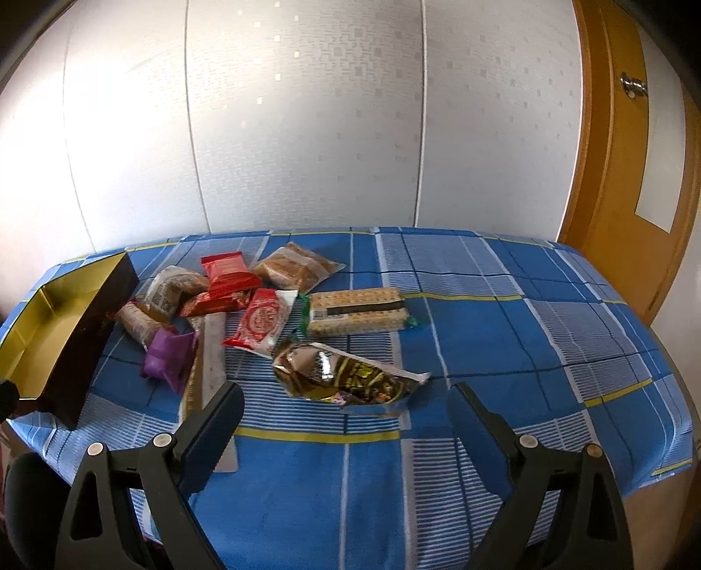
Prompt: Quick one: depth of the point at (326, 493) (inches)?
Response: ~5.1 in

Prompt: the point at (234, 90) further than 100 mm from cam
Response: yes

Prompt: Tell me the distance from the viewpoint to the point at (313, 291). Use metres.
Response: ~0.290 m

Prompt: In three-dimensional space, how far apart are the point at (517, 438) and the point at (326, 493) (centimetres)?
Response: ~11.6 cm

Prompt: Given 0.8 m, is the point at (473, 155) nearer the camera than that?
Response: yes

